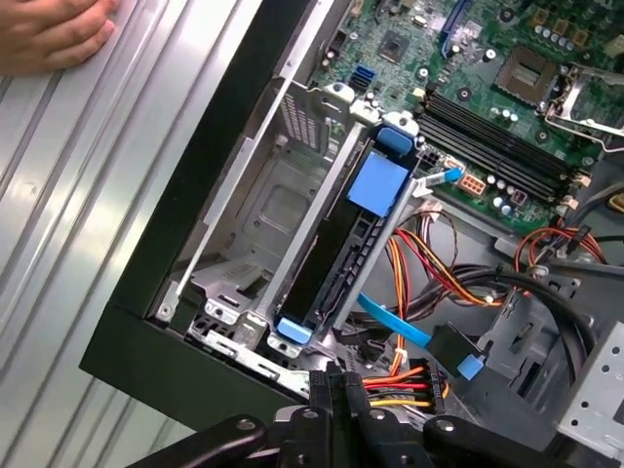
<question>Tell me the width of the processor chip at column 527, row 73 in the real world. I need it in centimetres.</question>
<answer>For the processor chip at column 527, row 73, the width is 4.2 centimetres.</answer>
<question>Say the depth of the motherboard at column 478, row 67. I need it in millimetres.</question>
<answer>The distance from the camera to the motherboard at column 478, row 67 is 324 millimetres.</answer>
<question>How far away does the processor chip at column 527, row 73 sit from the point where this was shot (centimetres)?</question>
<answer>Looking through the camera, the processor chip at column 527, row 73 is about 32.2 centimetres away.</answer>
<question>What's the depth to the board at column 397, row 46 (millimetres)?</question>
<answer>The board at column 397, row 46 lies at roughly 322 millimetres from the camera.</answer>
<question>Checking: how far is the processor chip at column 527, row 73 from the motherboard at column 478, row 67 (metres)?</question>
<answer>The processor chip at column 527, row 73 and the motherboard at column 478, row 67 sit about 0.042 metres from each other.</answer>
